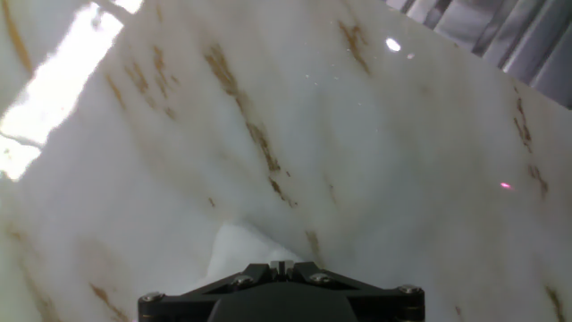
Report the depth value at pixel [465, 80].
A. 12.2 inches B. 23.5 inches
A.
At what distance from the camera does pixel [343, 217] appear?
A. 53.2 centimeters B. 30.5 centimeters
B.
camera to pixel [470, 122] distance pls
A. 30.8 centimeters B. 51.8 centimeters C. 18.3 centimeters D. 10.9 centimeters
A.
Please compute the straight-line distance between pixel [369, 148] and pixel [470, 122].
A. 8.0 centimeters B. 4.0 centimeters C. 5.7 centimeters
A.
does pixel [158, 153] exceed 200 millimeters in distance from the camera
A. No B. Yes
B.
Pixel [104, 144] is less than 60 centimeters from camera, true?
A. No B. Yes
B.
